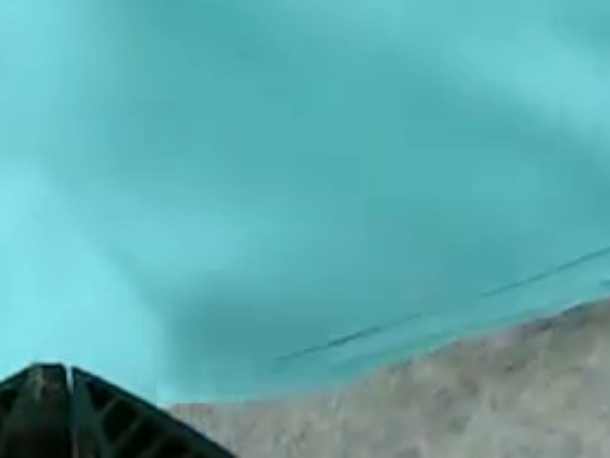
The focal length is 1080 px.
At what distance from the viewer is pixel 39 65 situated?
6.57 inches

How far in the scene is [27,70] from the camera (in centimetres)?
16.7

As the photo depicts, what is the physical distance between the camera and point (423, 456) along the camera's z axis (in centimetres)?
21.4

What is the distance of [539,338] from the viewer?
209mm

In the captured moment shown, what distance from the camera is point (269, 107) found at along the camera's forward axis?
17.3cm

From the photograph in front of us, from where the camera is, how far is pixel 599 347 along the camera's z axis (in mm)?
212

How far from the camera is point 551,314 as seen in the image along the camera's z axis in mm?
207

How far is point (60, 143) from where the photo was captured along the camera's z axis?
168 millimetres

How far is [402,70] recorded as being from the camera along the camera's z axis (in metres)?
0.18
